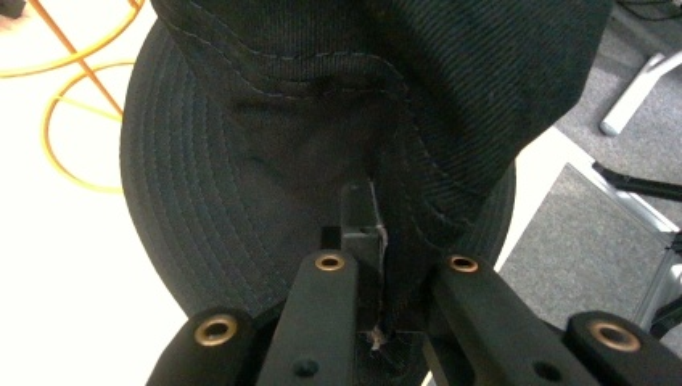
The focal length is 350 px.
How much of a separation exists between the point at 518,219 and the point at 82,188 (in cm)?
47.5

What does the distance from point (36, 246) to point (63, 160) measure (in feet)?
0.29

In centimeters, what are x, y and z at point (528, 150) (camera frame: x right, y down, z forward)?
(24.3, -5.5, 45.0)

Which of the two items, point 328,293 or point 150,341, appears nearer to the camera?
point 328,293

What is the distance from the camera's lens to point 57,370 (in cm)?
29.3

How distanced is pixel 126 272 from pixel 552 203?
1.25m

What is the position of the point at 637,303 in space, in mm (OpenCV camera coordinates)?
(951, 354, 1111)

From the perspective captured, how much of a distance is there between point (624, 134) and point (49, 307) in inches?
65.32

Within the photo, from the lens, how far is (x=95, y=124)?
367 mm

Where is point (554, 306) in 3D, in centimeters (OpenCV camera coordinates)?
(65.5, 34.9, 106.4)

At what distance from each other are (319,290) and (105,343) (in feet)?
1.09

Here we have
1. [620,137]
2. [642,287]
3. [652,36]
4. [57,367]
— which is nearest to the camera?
[57,367]

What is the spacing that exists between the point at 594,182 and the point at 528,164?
101.9 centimetres

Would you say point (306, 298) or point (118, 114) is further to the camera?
point (118, 114)

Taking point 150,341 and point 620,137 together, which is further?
point 620,137

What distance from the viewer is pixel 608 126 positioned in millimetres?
1235

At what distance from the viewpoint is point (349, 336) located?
0.06m

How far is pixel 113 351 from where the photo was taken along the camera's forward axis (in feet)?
1.00

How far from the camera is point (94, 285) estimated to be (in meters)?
0.32

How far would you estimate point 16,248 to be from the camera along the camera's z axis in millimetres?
318

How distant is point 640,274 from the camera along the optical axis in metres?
1.15

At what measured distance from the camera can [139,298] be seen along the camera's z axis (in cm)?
32.0

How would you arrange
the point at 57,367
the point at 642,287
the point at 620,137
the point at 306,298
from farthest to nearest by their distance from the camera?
the point at 620,137
the point at 642,287
the point at 57,367
the point at 306,298
